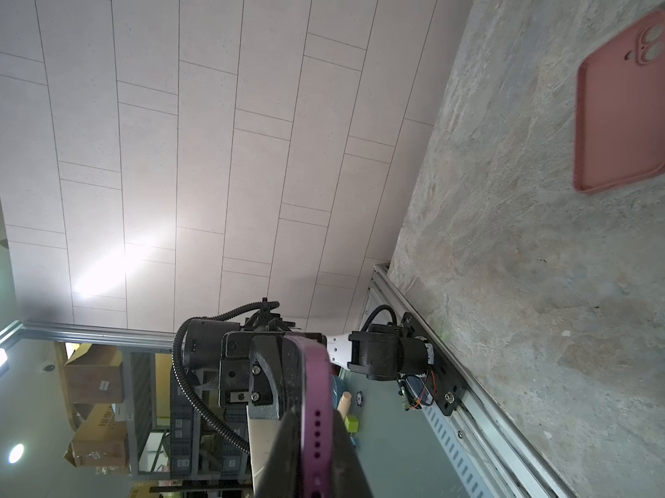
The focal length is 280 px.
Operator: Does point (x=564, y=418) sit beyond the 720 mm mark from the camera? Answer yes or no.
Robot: No.
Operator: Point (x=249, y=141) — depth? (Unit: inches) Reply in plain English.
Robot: Along the camera's viewing axis, point (x=249, y=141) is 25.2 in out.
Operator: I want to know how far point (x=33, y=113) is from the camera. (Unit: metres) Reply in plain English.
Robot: Seen from the camera, point (x=33, y=113) lies at a depth of 0.541 m.
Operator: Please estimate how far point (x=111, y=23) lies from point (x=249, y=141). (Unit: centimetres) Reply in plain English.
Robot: Between point (x=111, y=23) and point (x=249, y=141), the distance is 31.3 cm.
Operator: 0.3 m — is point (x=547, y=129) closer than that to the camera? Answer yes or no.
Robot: No.
